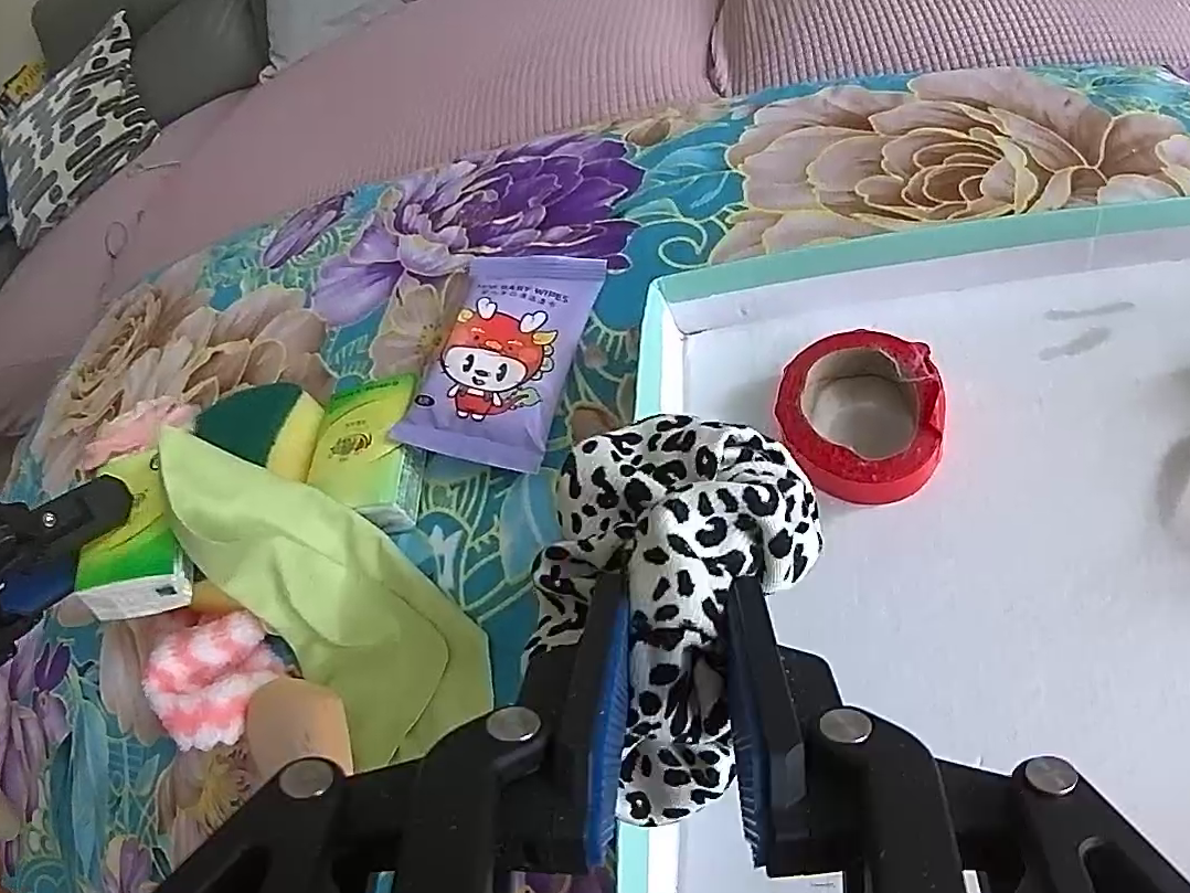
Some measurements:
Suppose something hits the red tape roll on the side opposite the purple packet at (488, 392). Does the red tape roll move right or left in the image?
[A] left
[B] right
[A] left
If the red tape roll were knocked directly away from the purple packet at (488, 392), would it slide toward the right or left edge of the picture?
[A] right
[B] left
[A] right
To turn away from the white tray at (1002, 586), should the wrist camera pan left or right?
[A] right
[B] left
[B] left
